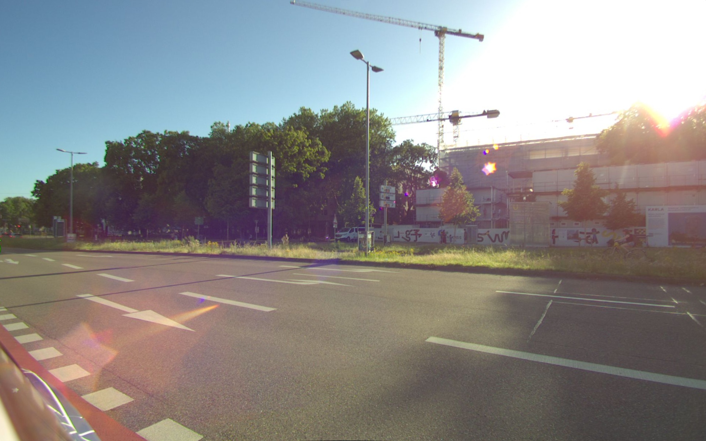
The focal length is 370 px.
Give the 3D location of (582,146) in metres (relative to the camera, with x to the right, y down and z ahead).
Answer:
(47.23, -14.17, 73.76)

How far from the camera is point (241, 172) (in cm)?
4886

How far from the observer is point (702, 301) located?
6.76 meters

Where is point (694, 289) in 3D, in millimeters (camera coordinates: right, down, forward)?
(7553, 1479, 7990)

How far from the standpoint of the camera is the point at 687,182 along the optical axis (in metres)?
36.5

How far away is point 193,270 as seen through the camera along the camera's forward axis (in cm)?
1319

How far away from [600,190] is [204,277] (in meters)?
24.9

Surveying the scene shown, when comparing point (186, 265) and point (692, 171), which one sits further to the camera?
point (692, 171)

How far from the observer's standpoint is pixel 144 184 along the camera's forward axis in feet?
242

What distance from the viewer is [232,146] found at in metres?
73.3

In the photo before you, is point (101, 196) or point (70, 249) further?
point (101, 196)

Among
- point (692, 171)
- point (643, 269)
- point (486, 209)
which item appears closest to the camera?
point (643, 269)

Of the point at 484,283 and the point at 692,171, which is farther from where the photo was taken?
the point at 692,171

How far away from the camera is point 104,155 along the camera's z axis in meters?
67.2

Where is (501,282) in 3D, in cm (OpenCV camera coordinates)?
(393, 157, 933)

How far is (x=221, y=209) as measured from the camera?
4398 cm

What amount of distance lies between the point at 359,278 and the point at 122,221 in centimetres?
6283

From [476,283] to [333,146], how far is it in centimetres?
7065

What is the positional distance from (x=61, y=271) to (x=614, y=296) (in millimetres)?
17246

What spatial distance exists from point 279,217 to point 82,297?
132 feet

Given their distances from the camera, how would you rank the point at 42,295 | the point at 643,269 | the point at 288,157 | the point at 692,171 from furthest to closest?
the point at 288,157, the point at 692,171, the point at 643,269, the point at 42,295

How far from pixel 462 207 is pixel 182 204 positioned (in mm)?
37719

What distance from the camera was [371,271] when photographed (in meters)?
11.9
